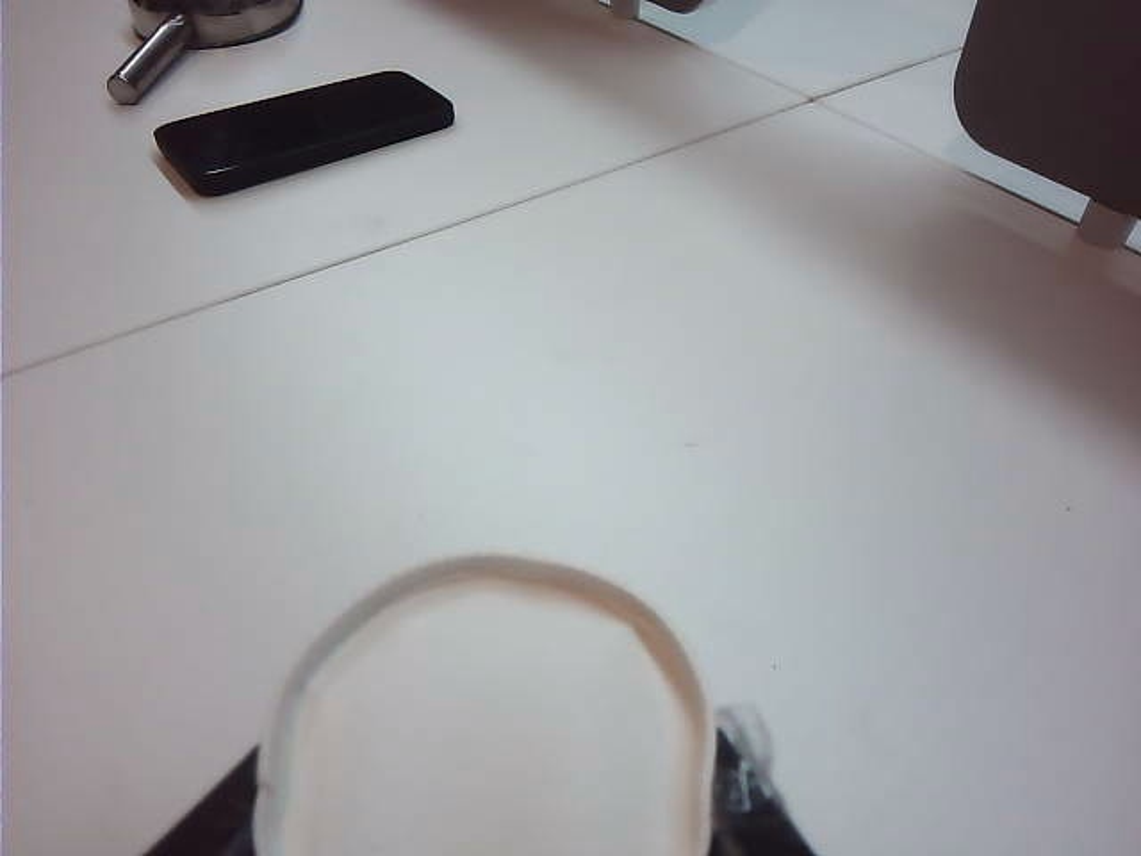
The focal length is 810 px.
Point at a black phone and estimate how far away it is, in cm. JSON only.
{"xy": [239, 147], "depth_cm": 46.3}
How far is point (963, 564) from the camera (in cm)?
27.5
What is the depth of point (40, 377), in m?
0.340
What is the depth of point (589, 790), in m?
0.087
